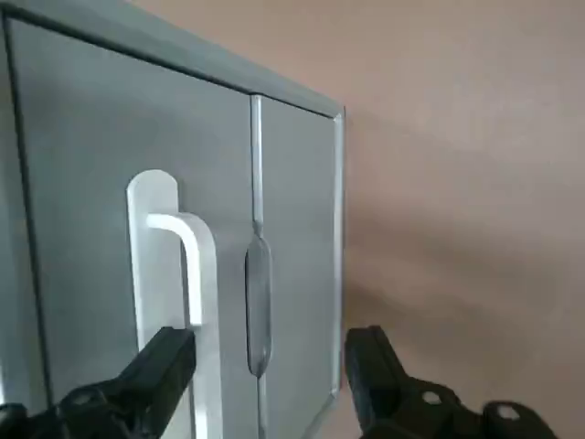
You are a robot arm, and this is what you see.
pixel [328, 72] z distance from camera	38 cm
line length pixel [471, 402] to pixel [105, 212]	39 cm
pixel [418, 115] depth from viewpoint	35 cm
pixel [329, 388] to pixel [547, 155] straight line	33 cm
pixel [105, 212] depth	15 cm
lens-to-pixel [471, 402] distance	36 cm
